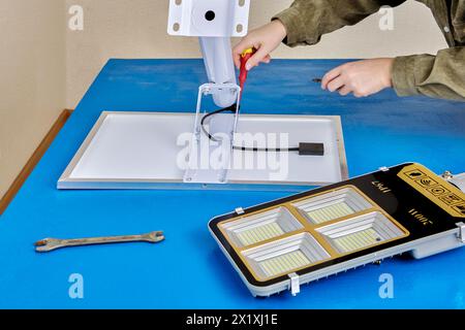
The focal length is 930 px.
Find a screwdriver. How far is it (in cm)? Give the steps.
Location: (244, 69)
Edges: (239, 98), (248, 48)
Apparent size = √((248 − 239)² + (98 − 48)²) = 51 px
Actual size ≈ 8.5 cm
Distance = focal length × actual size / apparent size = 930 × 8.5 / 51 = 155.0 cm
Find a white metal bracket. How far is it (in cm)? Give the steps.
Location: (209, 150)
Edges: (204, 183), (223, 84)
Apparent size = √((223 − 204)² + (183 − 84)²) = 101 px
Actual size ≈ 16.3 cm
Distance = focal length × actual size / apparent size = 930 × 16.3 / 101 = 150.1 cm
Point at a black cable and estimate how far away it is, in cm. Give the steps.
Location: (243, 147)
Edges: (203, 118), (300, 151)
Apparent size = √((300 − 203)² + (151 − 118)²) = 102 px
Actual size ≈ 16.9 cm
Distance = focal length × actual size / apparent size = 930 × 16.9 / 102 = 154.1 cm
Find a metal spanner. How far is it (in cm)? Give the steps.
Location: (96, 240)
Edges: (34, 244), (163, 236)
Apparent size = √((163 − 34)² + (244 − 236)²) = 129 px
Actual size ≈ 17.7 cm
Distance = focal length × actual size / apparent size = 930 × 17.7 / 129 = 127.6 cm
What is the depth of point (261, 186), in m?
1.408
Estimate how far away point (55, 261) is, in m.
1.251
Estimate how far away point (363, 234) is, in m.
1.256
